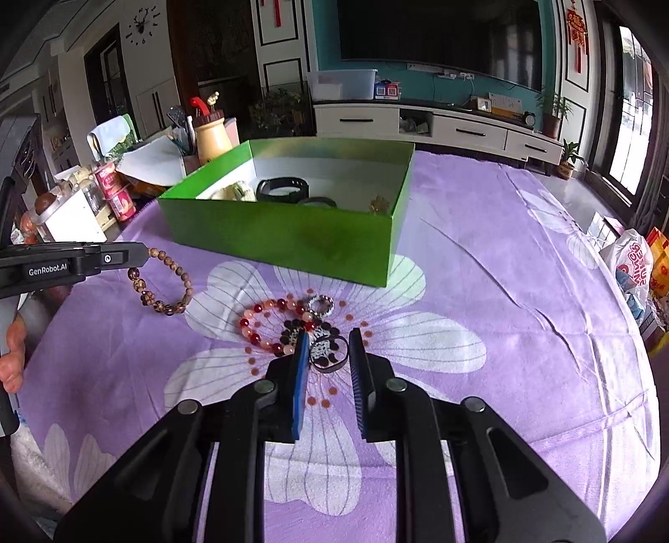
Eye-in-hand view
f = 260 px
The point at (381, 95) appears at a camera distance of 149.9 centimetres.
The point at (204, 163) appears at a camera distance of 40.7 centimetres.
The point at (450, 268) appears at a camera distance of 23.7 centimetres.
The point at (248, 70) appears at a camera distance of 274.6 centimetres.
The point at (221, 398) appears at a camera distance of 15.9 centimetres.
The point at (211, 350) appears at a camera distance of 18.9 centimetres.
